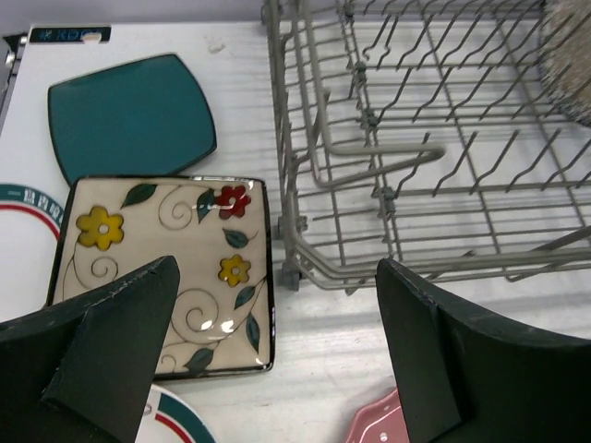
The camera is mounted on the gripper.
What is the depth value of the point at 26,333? 7.1 centimeters
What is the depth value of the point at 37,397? 6.8 centimeters
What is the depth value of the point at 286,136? 27.4 centimeters
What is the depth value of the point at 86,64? 49.7 centimeters
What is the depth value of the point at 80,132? 42.9 centimeters
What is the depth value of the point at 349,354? 36.4 centimeters
